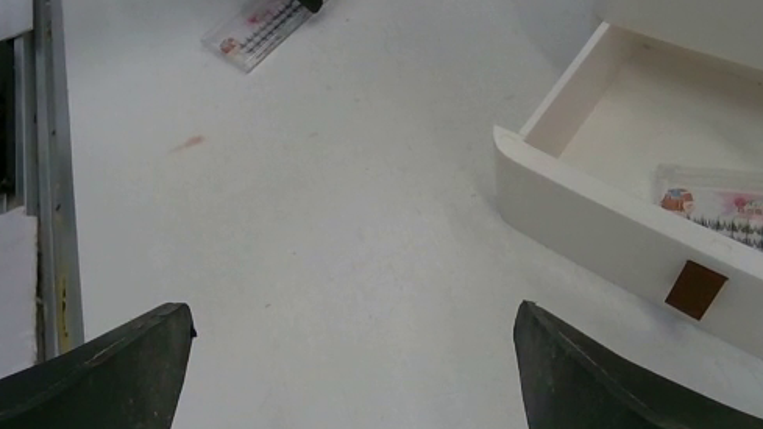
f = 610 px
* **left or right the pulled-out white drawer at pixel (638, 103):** right
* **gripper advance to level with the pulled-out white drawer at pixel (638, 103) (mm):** 269
